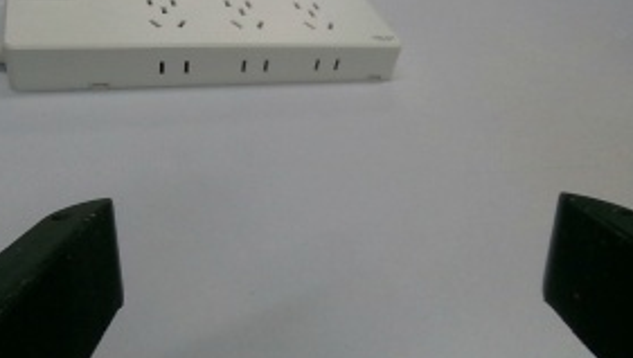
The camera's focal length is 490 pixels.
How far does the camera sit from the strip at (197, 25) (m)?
approximately 0.26 m
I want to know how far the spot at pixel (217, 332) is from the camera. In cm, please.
approximately 17 cm
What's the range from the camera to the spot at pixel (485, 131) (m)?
approximately 0.30 m
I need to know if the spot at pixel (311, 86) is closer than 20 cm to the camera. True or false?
false
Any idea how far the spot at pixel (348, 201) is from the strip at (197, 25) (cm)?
approximately 12 cm
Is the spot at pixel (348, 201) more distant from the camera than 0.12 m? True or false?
true
